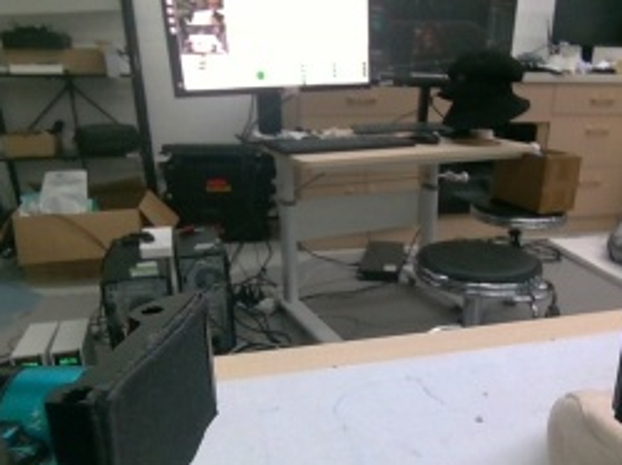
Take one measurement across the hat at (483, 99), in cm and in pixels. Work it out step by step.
True size: about 22.2 cm
Edge pixels: (476, 50), (487, 127)
Size in pixels = sqrt((487 - 476)^2 + (127 - 50)^2) = 78 px
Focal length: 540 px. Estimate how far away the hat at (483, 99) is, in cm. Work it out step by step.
Depth = focal length * true size / size in pixels = 540 * 22.2 / 78 = 153.7 cm
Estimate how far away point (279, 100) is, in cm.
173.1
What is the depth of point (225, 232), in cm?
282.7
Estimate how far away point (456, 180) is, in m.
2.085
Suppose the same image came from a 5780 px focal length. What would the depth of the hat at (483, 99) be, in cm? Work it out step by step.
Depth = focal length * true size / size in pixels = 5780 * 22.2 / 78 = 1645.1 cm
